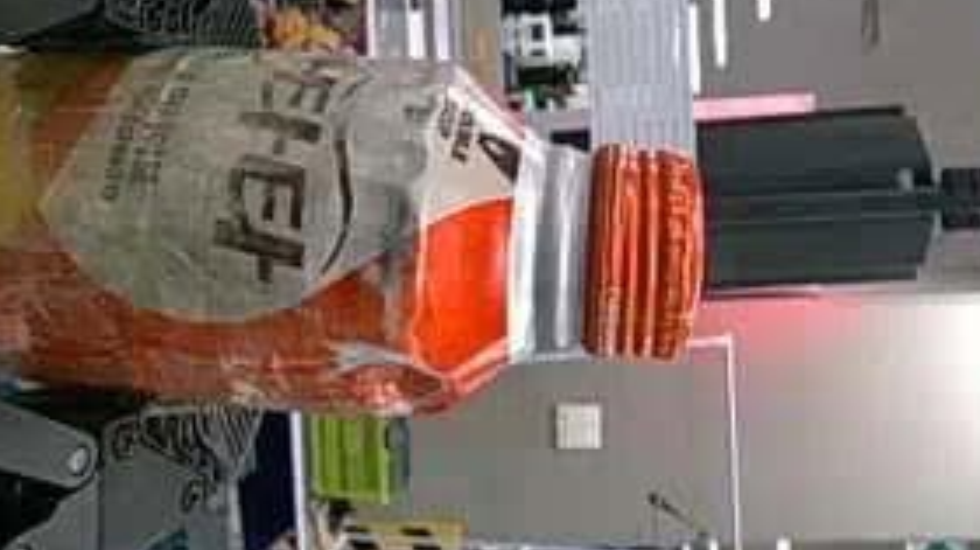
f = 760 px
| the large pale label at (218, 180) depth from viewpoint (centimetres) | 13 |
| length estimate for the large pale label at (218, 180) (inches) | 3 |
